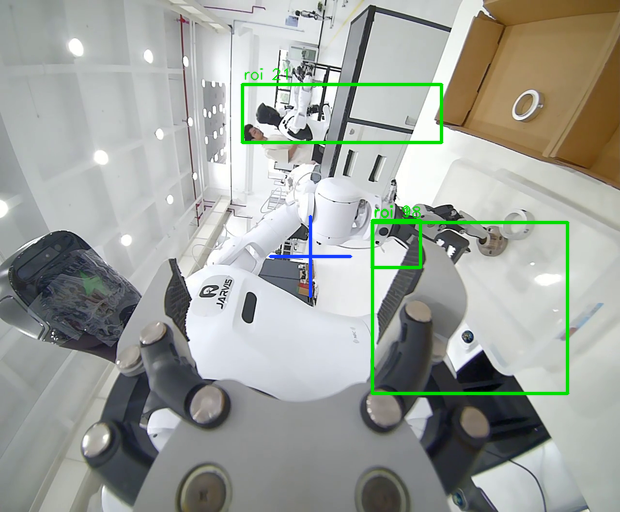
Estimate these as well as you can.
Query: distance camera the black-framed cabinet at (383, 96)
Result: 0.89 m
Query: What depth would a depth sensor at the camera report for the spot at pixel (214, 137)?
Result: 6.17 m
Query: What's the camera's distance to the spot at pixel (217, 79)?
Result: 5.49 m
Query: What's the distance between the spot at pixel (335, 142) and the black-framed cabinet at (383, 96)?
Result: 0.25 m
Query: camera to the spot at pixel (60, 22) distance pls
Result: 2.50 m
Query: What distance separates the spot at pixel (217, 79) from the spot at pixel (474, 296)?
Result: 6.94 m
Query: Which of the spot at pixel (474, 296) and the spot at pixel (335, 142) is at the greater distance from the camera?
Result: the spot at pixel (335, 142)
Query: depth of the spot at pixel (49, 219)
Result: 2.93 m
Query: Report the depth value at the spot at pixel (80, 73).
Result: 2.97 m
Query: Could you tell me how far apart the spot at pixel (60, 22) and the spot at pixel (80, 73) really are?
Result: 0.63 m
